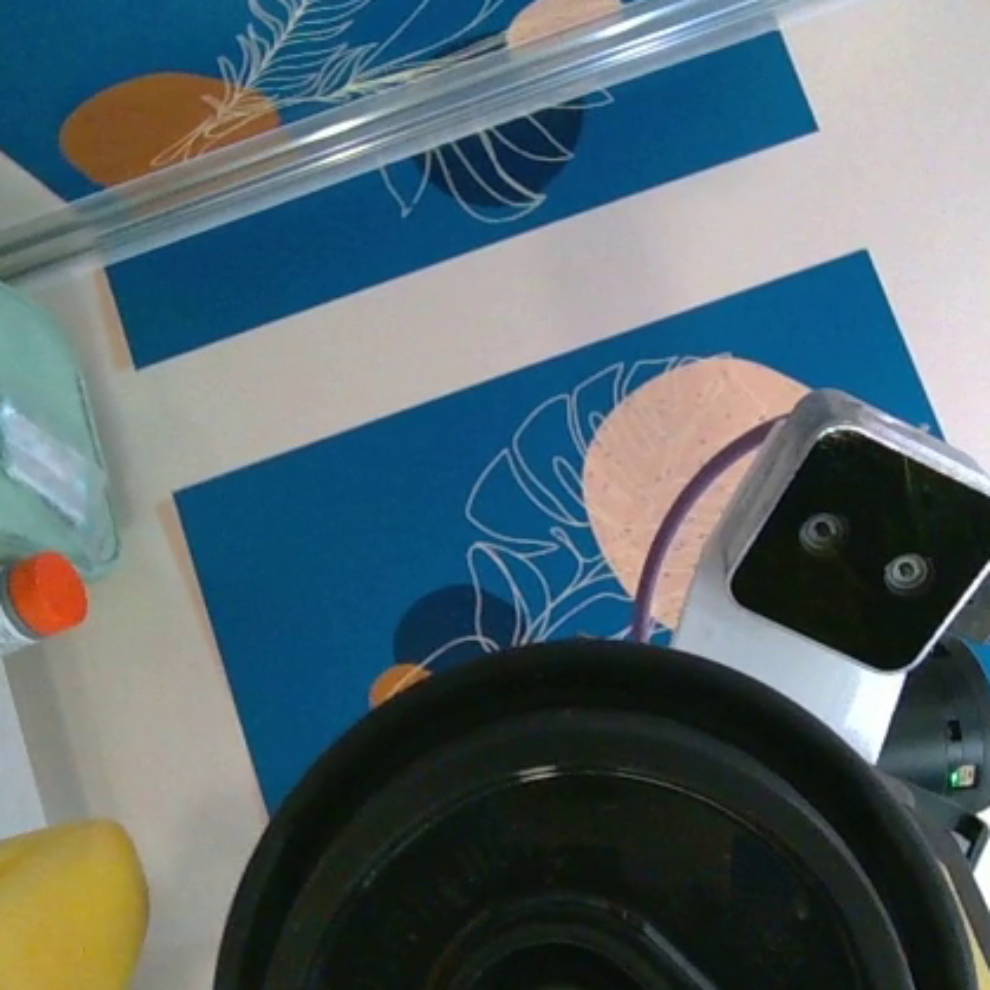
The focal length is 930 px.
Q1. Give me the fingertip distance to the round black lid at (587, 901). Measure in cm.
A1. The fingertips are 0.6 cm from the round black lid at (587, 901).

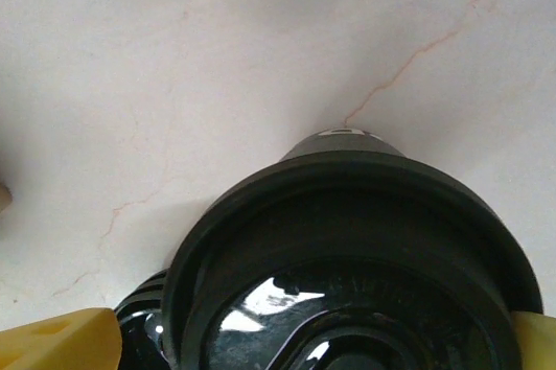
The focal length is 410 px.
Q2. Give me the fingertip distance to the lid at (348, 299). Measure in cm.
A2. The fingertips are 1.7 cm from the lid at (348, 299).

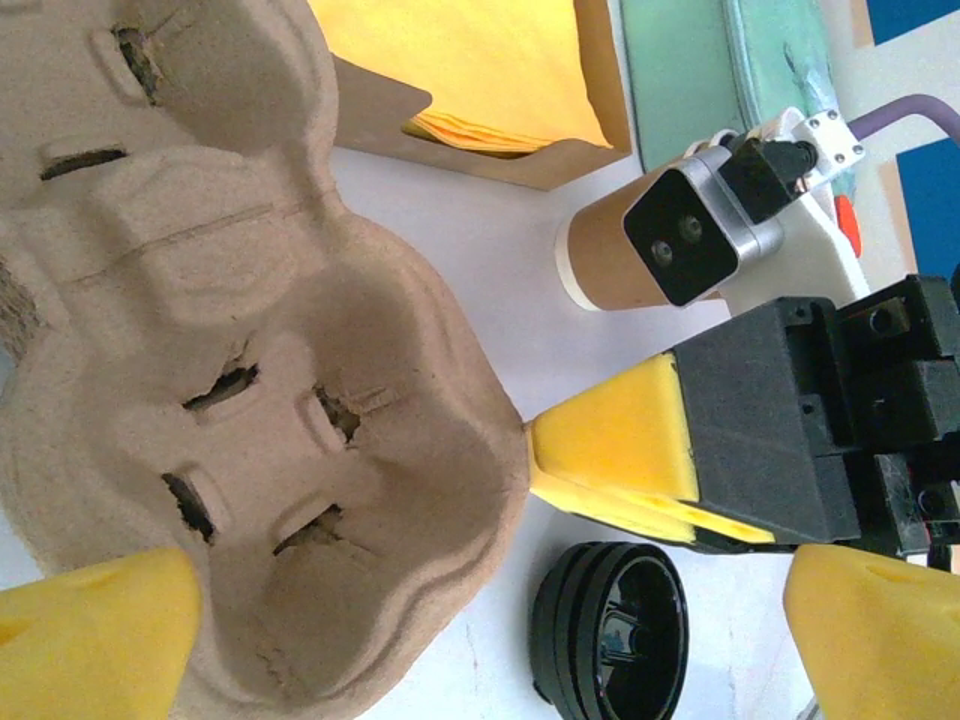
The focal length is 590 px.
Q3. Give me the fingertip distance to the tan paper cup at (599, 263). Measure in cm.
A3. The fingertips are 26.2 cm from the tan paper cup at (599, 263).

